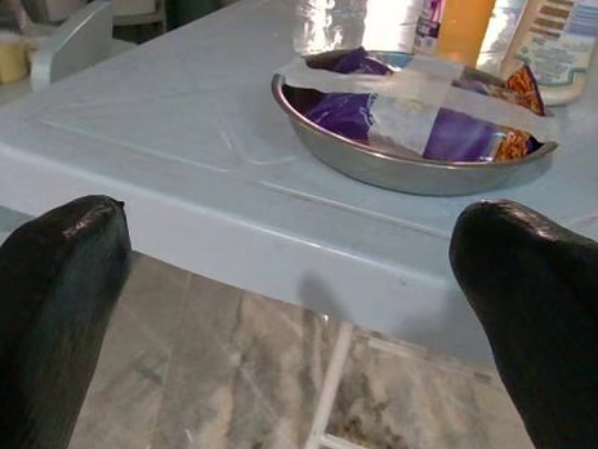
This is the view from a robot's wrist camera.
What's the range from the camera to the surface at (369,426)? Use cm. 97.4 centimeters
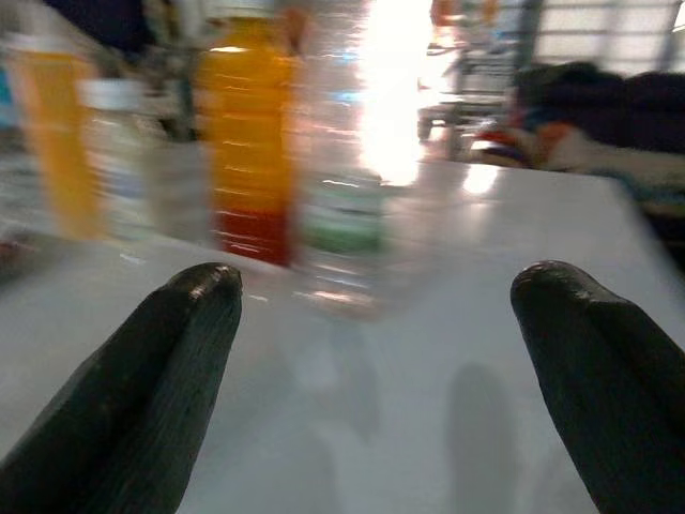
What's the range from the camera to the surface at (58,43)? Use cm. 35.0 centimeters
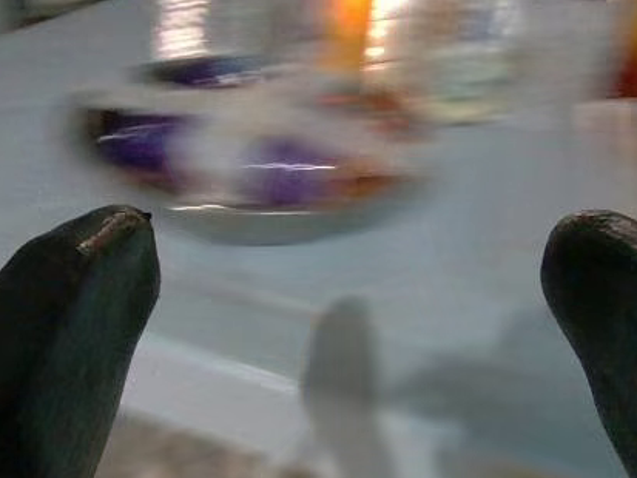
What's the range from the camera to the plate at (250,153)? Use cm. 25.9 centimeters
